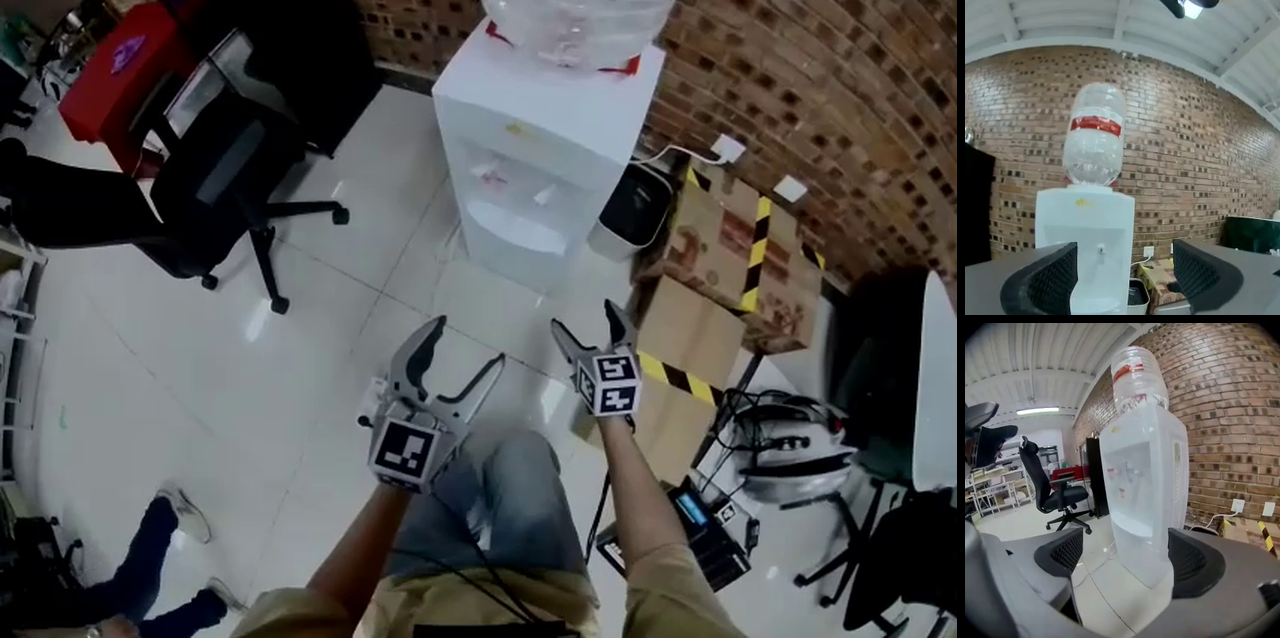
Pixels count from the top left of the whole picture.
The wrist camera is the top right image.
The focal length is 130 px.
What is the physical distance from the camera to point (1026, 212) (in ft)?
2.584

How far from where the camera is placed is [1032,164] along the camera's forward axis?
89.1cm

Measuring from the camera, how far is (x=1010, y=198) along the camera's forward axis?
791 mm

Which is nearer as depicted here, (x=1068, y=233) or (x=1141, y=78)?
(x=1068, y=233)

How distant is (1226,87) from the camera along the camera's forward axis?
5.528 feet

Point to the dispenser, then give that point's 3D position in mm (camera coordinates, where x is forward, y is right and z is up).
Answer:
(1086, 216), at (338, -107, -168)

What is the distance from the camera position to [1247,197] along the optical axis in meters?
1.220

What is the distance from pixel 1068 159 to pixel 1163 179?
0.823m

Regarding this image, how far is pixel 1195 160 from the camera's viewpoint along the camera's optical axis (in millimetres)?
1162

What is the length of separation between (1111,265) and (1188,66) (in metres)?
2.284

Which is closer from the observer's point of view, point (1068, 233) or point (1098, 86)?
point (1068, 233)

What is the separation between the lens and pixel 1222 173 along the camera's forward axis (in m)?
1.203

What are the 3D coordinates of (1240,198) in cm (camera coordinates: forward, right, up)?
(118.7, 145.1, -45.0)

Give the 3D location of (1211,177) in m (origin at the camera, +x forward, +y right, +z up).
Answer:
(1.157, 0.925, -0.184)

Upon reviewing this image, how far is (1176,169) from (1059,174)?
3.198ft

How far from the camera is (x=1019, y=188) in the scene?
2.706ft

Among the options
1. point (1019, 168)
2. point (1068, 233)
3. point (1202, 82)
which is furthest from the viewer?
point (1202, 82)

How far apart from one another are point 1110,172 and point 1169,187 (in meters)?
0.739
